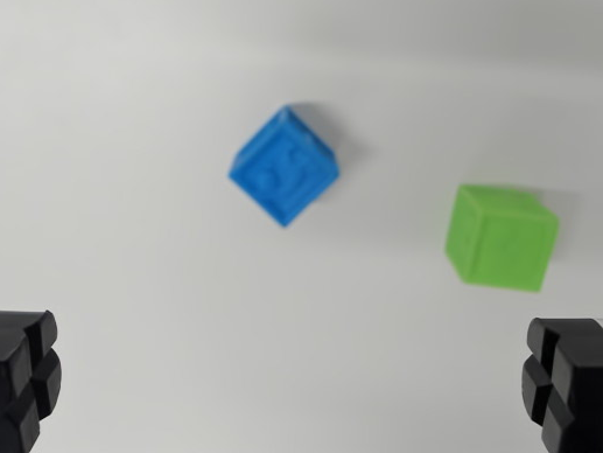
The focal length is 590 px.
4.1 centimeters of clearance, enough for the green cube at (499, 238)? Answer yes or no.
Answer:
no
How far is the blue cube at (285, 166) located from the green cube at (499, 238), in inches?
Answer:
Straight line: 6.0 inches.
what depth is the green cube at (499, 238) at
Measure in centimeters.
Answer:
Roughly 40.1 centimeters from the viewpoint.
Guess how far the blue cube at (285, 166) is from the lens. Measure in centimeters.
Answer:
It's roughly 39.0 centimeters from the lens.
